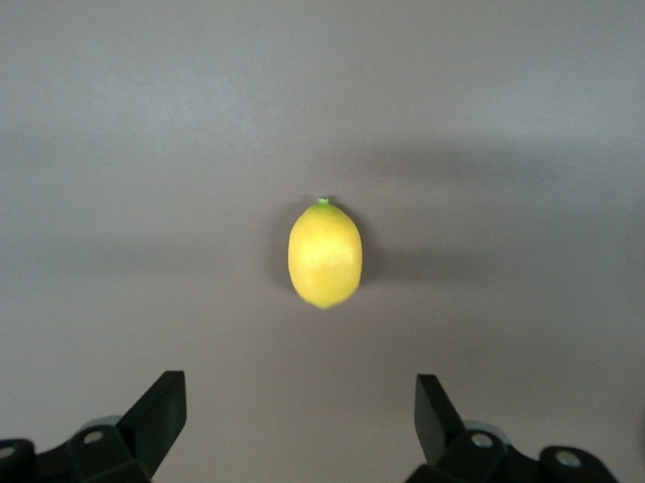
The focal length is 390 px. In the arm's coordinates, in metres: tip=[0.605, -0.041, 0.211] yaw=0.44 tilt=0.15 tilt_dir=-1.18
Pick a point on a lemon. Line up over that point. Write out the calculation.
Lemon: at (326, 251)
Spot straight below the gripper: (314, 277)
Error right in the picture ≈ 0.010 m
Error up in the picture ≈ 0.022 m
Picture right, in the arm's axes = (cos(yaw), sin(yaw)) = (cos(0.44), sin(0.44)) = (0.905, 0.426)
Picture up, in the arm's axes = (-sin(yaw), cos(yaw)) = (-0.426, 0.905)
Move = error right · picture right + error up · picture up = 0.010 · (0.905, 0.426) + 0.022 · (-0.426, 0.905) = (0.000, 0.024) m
Target = tip + move = (0.605, -0.041) + (0.000, 0.024) = (0.605, -0.017) m
Distance to move = √(0.000² + 0.024²) = 0.024 m
Already lined up (within 0.02 m)? 0.024 ≥ 0.02, so no
